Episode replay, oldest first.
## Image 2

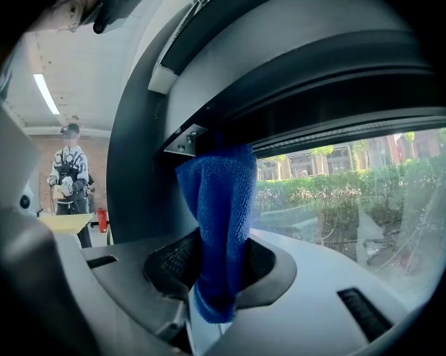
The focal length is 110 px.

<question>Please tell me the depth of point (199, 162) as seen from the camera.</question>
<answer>roughly 3.5 in</answer>
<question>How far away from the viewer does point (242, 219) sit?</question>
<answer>roughly 2.9 in</answer>
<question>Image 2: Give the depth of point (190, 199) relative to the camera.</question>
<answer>roughly 3.7 in</answer>
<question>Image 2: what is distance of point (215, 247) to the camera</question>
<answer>roughly 3.1 in</answer>
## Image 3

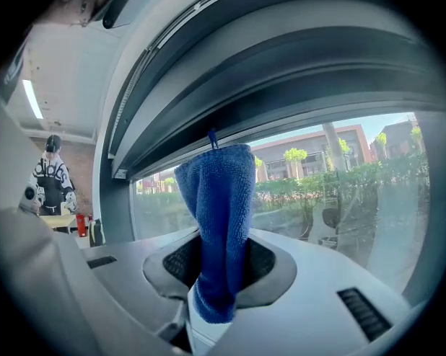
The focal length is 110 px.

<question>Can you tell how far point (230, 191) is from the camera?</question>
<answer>roughly 3.0 in</answer>
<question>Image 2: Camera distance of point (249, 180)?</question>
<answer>roughly 3.1 in</answer>
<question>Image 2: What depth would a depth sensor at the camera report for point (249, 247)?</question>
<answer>roughly 2.9 in</answer>
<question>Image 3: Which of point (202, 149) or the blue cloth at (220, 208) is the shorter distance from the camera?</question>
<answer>the blue cloth at (220, 208)</answer>
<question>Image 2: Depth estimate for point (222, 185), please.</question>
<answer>roughly 3.2 in</answer>
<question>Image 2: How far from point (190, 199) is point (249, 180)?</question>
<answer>roughly 2.1 in</answer>
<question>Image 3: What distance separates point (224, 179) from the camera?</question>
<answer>roughly 3.1 in</answer>
